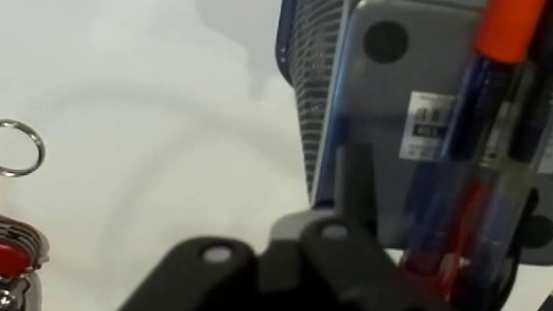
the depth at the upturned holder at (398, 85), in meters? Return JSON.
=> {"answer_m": 0.167}
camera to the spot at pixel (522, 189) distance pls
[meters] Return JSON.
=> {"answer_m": 0.172}
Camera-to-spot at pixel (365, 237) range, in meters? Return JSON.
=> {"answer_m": 0.123}
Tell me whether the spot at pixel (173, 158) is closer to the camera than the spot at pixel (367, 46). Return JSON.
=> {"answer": false}
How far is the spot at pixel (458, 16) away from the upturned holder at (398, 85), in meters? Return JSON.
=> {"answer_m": 0.020}
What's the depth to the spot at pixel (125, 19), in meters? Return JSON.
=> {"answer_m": 0.285}
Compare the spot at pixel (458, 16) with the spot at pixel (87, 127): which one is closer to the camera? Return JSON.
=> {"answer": "spot at pixel (458, 16)"}
